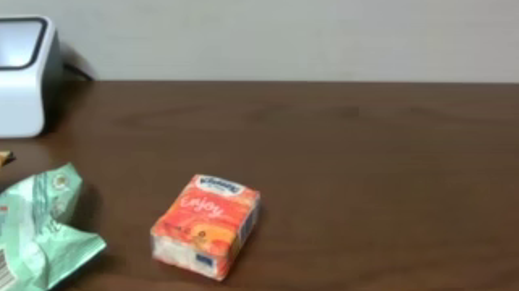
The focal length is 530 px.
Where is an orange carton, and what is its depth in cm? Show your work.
Location: (198, 235)
Edges: (167, 212), (247, 238)
Apparent span = sqrt((247 - 167)^2 + (238 - 212)^2) = 84 px
Real span: about 5.5 cm
Depth = focal length * real span / apparent span = 530 * 5.5 / 84 = 34.7 cm
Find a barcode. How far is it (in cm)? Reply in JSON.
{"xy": [0, 277], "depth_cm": 31.0}
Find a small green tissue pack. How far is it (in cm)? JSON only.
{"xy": [36, 248], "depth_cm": 31.0}
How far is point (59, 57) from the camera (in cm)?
55.9
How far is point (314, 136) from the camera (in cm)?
49.1
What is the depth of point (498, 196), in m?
0.402
